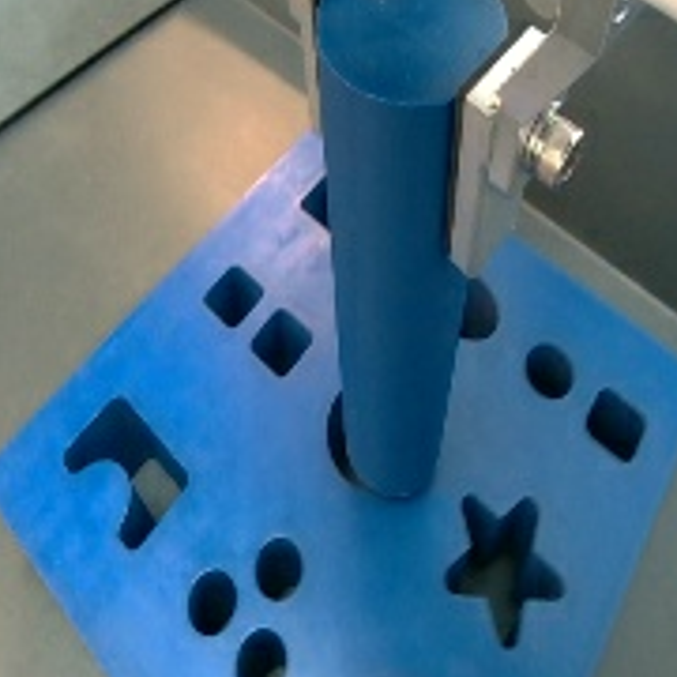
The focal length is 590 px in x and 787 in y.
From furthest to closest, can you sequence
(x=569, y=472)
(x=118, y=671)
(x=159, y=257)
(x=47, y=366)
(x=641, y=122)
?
(x=159, y=257) → (x=47, y=366) → (x=641, y=122) → (x=569, y=472) → (x=118, y=671)

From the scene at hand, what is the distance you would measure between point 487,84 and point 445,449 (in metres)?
0.162

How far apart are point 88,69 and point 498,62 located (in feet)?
1.398

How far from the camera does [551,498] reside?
241 mm

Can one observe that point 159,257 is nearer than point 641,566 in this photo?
No

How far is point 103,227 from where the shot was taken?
38.4cm

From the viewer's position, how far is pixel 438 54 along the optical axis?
0.375ft

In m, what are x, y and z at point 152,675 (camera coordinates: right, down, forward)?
(-0.067, 0.091, 0.222)

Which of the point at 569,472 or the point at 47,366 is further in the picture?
the point at 47,366

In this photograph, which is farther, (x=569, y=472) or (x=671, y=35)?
(x=671, y=35)

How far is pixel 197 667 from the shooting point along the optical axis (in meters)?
0.222

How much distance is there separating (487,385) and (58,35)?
1.247ft

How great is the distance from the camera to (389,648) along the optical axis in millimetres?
221

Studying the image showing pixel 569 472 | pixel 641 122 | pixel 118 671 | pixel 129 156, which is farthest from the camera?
pixel 129 156

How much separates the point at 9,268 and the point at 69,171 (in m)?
0.067

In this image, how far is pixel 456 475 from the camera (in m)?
0.247

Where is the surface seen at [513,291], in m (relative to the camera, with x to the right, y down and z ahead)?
(0.087, -0.018, 0.286)

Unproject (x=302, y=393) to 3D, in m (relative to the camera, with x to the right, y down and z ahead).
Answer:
(-0.016, 0.018, 0.268)

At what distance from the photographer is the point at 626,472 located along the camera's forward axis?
0.244 meters

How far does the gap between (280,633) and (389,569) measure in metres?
0.045

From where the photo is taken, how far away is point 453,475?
0.248 metres

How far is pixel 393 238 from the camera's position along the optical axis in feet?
0.437

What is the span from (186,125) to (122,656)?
284 mm
